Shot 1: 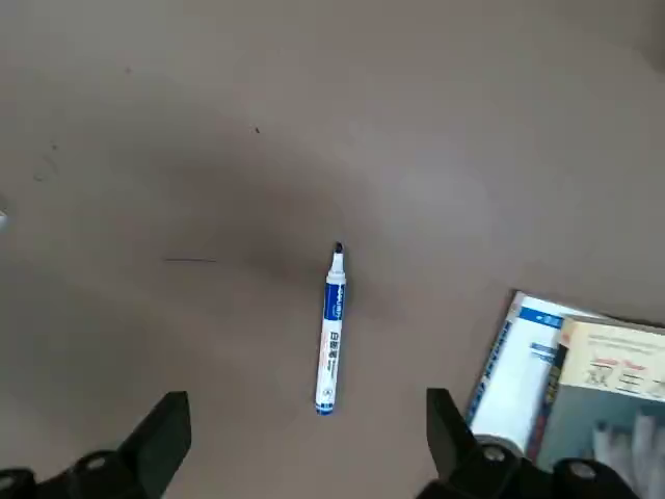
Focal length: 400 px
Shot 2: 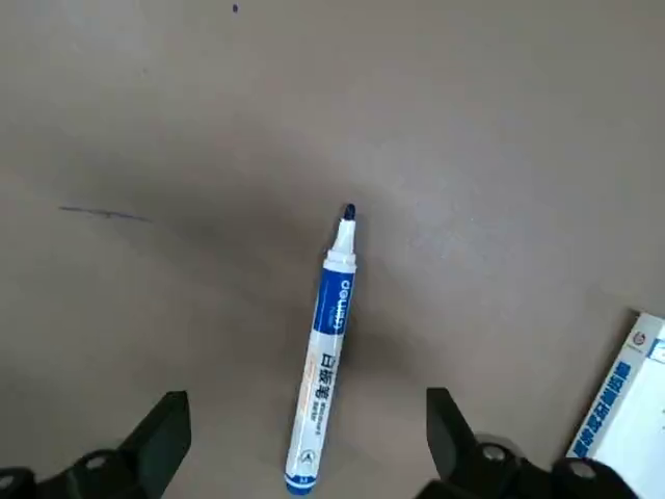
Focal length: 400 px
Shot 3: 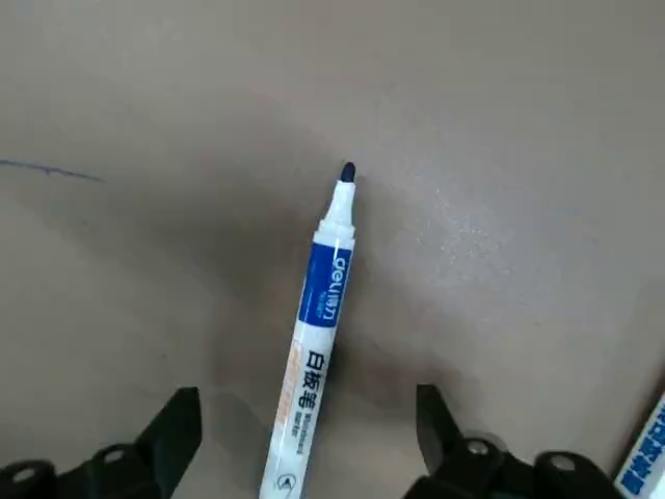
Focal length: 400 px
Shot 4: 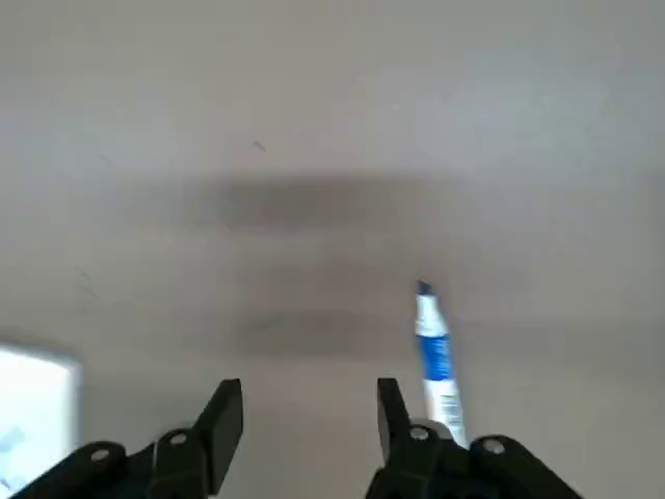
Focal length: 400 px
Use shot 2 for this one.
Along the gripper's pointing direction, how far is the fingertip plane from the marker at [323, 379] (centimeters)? 2.6 cm
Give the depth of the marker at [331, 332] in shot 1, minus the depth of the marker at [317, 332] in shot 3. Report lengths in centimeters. 16.7 cm
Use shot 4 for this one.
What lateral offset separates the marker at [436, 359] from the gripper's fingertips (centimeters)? 7.1 cm to the right
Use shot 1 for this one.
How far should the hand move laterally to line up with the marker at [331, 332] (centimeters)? 0.7 cm to the right
